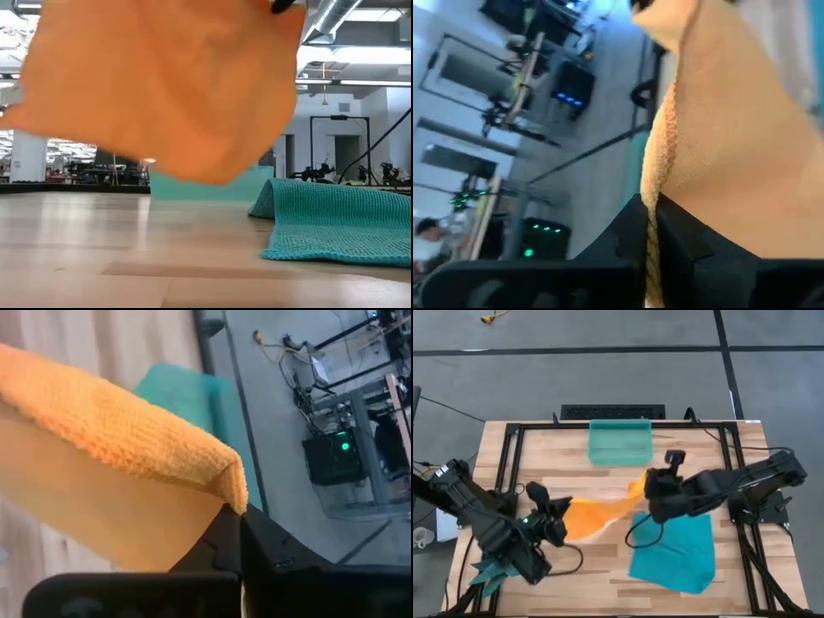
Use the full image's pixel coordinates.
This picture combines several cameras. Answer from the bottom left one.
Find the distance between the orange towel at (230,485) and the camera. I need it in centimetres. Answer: 10.3 cm.
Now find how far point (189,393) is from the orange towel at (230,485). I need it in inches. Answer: 17.0 in.
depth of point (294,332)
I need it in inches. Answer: 124.9 in.
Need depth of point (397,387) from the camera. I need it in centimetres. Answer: 239.0 cm.
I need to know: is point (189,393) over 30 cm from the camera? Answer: Yes.
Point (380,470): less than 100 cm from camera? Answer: No.
